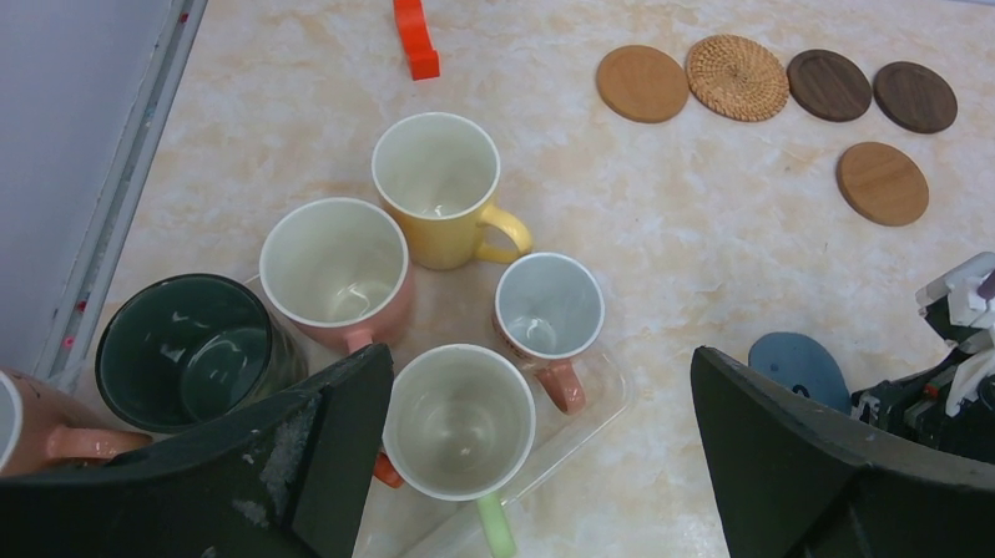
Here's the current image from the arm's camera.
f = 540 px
Looking at the gripper, is the yellow cup near (x=438, y=179) off to its left or its right?
=> left
Depth estimate for the yellow cup near (x=438, y=179), please. Answer in millimetres. No need to be exact. Say it as you would aloud.
=> four hundred ten millimetres
do i go right to grab the green handle near (x=496, y=529)?
=> no
How far in the gripper's pointing direction does the pink cup near (x=336, y=270) lie beyond the fingertips (millimetres)? No need to be exact. Say it as you would aloud.
=> one hundred seventy-four millimetres
Would you say the pink handle near (x=564, y=387) is left or right of the gripper?
=> right
How far left or right should I steer the arm to line up with the dark cup near (x=188, y=348) (millimetres)? No need to be exact. Say it as you would aloud.
=> left by two hundred twenty-nine millimetres
